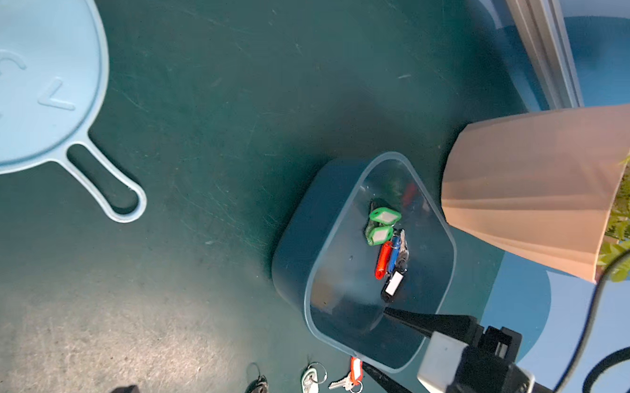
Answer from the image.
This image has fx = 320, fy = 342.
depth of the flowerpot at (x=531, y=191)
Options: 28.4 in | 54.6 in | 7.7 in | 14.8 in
14.8 in
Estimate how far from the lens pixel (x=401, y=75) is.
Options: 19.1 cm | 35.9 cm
35.9 cm
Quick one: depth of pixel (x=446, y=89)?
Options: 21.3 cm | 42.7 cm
42.7 cm
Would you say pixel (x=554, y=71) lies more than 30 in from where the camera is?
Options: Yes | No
No
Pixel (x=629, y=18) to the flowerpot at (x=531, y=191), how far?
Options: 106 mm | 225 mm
225 mm
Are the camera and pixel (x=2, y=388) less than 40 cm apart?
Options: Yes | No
Yes
